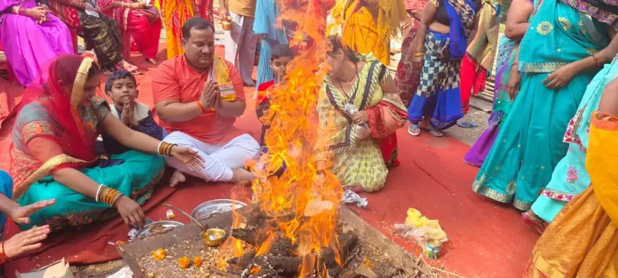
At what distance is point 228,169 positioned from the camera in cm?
430

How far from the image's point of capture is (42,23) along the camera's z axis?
230 inches

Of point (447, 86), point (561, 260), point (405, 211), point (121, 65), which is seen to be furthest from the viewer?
point (121, 65)

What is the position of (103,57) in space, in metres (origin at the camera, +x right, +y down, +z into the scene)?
(-3.28, -1.30, 6.99)

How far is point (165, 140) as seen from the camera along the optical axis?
4.24m

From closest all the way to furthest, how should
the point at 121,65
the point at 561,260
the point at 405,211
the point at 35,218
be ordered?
the point at 561,260, the point at 35,218, the point at 405,211, the point at 121,65

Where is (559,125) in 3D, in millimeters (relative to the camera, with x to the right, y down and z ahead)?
(2087, -115, 3654)

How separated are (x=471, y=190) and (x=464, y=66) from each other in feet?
8.83

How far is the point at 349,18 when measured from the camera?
5750 mm

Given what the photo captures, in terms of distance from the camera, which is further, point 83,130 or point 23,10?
point 23,10

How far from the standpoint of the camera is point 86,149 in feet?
11.5

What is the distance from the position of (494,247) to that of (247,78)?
4.93 metres

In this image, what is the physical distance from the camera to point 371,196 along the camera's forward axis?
430cm

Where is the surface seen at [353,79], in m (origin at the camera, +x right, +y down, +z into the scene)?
(0.44, -0.60, 4.39)

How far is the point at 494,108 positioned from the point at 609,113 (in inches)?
106

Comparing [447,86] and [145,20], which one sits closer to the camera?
[447,86]

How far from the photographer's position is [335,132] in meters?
4.48

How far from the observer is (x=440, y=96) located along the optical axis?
18.7ft

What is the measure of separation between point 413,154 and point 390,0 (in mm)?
1993

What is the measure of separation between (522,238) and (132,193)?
131 inches

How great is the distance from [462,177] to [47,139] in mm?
3923

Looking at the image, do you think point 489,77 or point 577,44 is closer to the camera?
point 577,44

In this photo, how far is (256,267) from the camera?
2852 millimetres
